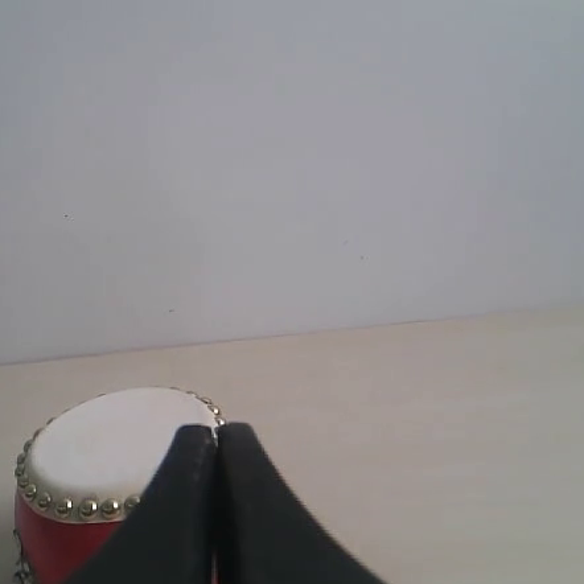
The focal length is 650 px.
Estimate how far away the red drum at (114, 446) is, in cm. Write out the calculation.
Real size ≈ 12.1 cm
Edge pixels: (16, 537), (178, 388)
Size in pixels = √((178 - 16)² + (537 - 388)²) = 220 px
Distance = focal length × real size / size in pixels = 650 × 12.1 / 220 = 35.8 cm
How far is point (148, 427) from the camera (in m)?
0.36
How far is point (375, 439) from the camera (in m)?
0.51
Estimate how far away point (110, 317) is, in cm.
71.1
